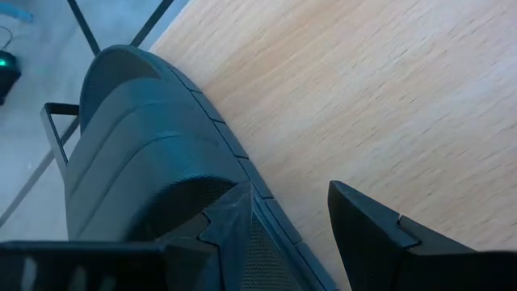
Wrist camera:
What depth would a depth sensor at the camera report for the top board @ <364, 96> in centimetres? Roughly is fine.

Its depth is about 25 cm.

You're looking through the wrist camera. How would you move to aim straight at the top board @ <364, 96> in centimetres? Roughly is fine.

Shift it 9 cm to the right and 2 cm up.

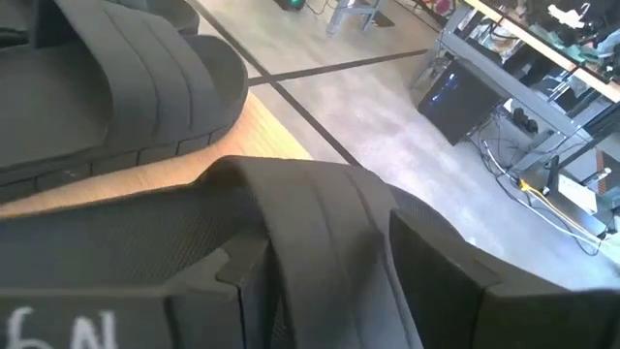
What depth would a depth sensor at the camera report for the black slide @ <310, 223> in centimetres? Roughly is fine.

Its depth is about 10 cm.

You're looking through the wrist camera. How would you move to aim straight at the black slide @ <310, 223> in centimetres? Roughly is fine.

Shift it 1 cm to the left and 1 cm up.

